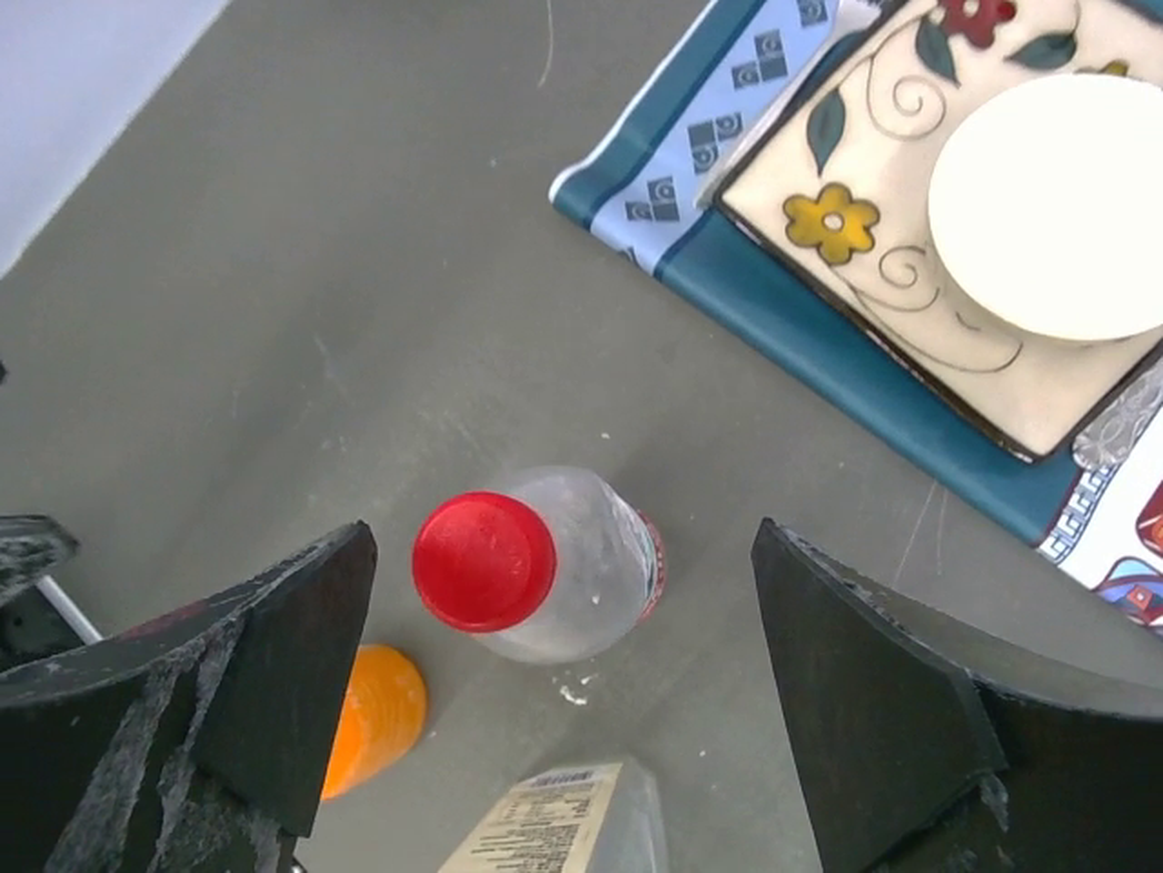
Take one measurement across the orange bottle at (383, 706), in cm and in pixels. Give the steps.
True span ≈ 6.2 cm
Endpoints: (366, 779), (397, 654)
Apparent span = √((397 − 366)² + (779 − 654)²) = 129 px
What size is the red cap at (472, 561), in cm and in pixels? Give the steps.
True span ≈ 3.2 cm
Endpoints: (413, 561), (555, 561)
Apparent span = 555 − 413 = 142 px
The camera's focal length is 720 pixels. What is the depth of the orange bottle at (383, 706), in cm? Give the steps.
Distance from the camera = focal length × true span ÷ apparent span = 720 × 6.2 ÷ 129 = 34.6 cm
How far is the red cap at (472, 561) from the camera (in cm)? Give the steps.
Distance from the camera = focal length × true span ÷ apparent span = 720 × 3.2 ÷ 142 = 16.2 cm
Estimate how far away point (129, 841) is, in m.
0.068
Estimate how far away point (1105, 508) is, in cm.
33.3
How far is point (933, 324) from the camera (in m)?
0.352
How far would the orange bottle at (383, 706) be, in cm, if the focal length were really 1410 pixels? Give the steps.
Distance from the camera = focal length × true span ÷ apparent span = 1410 × 6.2 ÷ 129 = 67.8 cm
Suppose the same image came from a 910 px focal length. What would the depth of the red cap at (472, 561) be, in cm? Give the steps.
Distance from the camera = focal length × true span ÷ apparent span = 910 × 3.2 ÷ 142 = 20.5 cm
